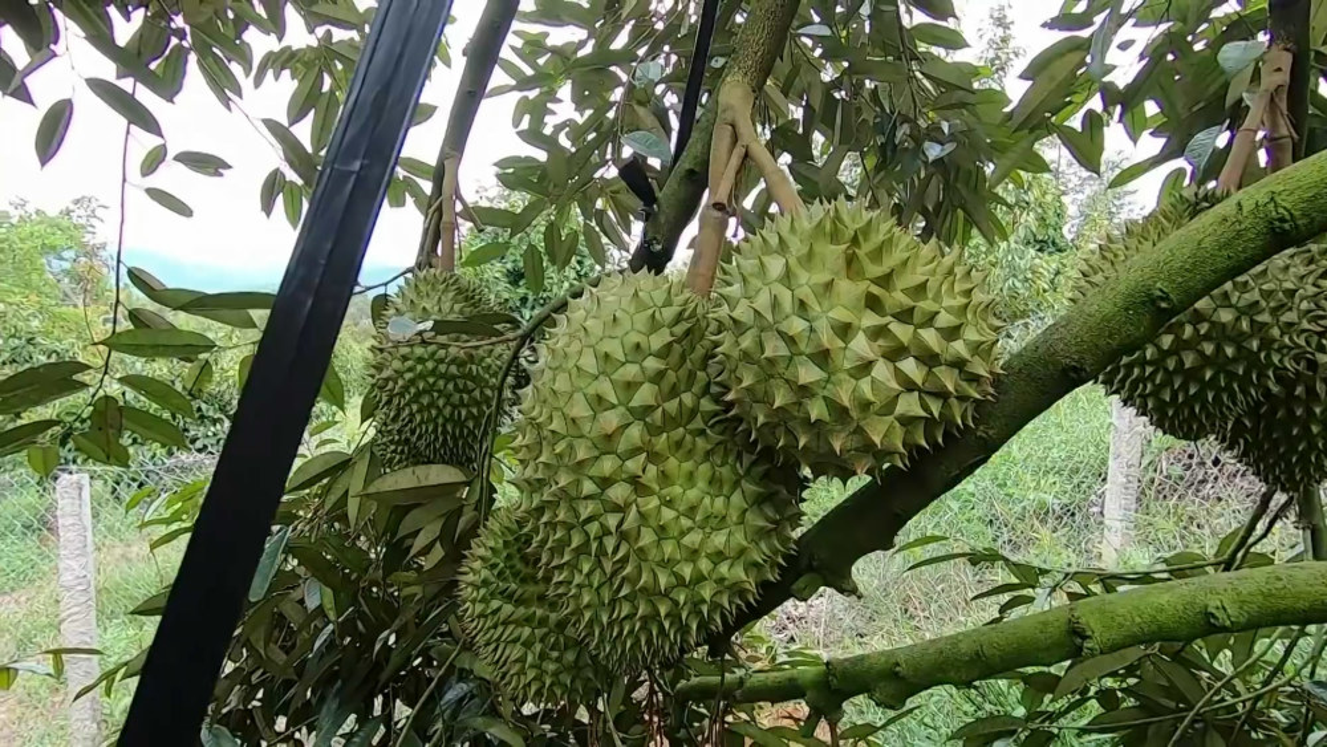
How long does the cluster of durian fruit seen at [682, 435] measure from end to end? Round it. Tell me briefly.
It measures roughly 0.45 m.
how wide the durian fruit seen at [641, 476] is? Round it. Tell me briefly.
That'd be about 0.20 m.
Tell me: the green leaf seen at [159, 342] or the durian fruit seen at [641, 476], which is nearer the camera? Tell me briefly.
The durian fruit is nearer the lens.
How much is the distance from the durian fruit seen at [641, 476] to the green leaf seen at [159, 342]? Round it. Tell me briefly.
Roughly 0.46 m.
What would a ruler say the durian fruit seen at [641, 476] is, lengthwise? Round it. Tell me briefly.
Estimated 0.30 m.
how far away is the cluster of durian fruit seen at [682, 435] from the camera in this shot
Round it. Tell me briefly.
Depth: 0.81 m.
